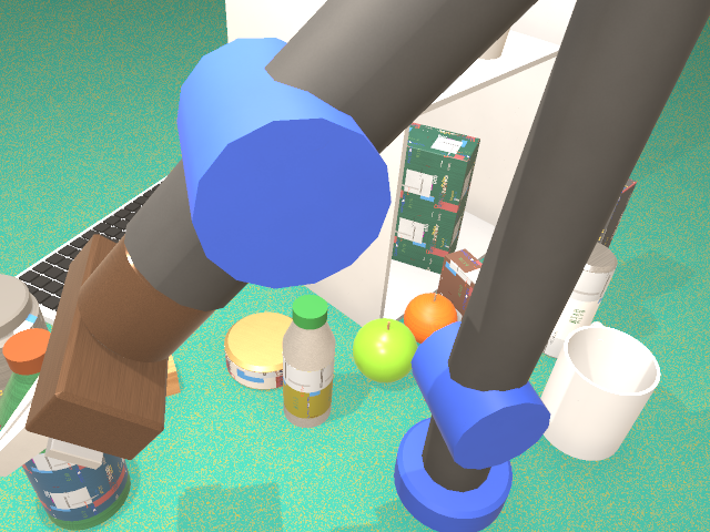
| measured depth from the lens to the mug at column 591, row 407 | 20 inches |
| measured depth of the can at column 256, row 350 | 23 inches |
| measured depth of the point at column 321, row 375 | 20 inches |
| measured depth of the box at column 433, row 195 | 27 inches |
